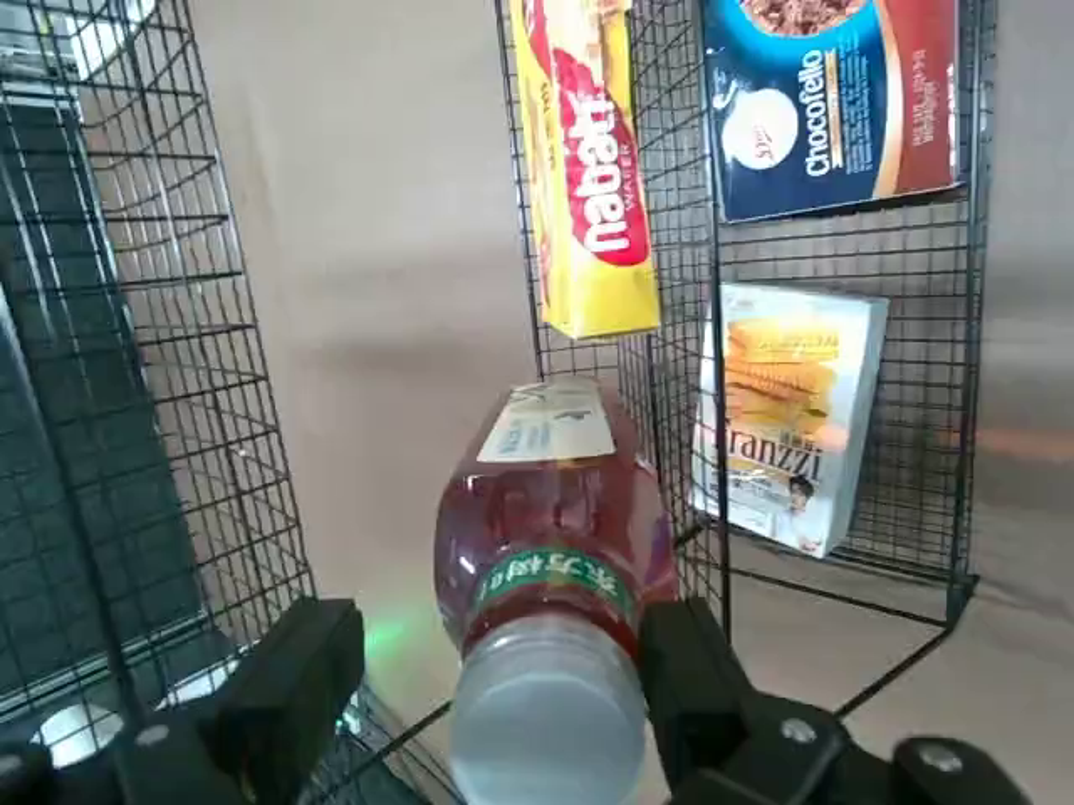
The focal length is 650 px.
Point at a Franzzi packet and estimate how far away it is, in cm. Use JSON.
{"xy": [789, 420], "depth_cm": 38.8}
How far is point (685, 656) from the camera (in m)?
0.11
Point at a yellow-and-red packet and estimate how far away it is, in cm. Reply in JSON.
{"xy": [589, 168], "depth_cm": 24.0}
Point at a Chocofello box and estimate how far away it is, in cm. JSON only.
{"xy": [831, 101], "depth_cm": 32.3}
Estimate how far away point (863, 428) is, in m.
0.39
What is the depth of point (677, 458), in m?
0.50
